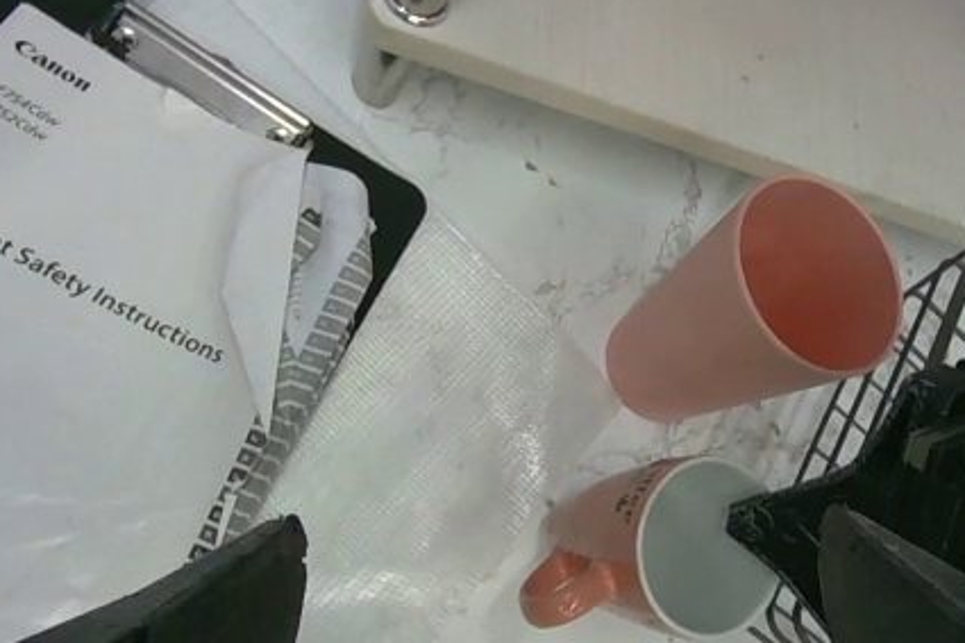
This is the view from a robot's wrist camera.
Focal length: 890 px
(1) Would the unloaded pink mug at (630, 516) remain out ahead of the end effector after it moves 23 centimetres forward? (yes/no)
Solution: no
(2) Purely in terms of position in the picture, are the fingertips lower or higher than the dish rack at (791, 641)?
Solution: higher
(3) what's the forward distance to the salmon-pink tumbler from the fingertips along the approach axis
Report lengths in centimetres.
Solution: 22.6
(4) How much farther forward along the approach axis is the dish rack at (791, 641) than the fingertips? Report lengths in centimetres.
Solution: 12.9
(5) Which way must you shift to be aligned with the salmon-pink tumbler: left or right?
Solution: right
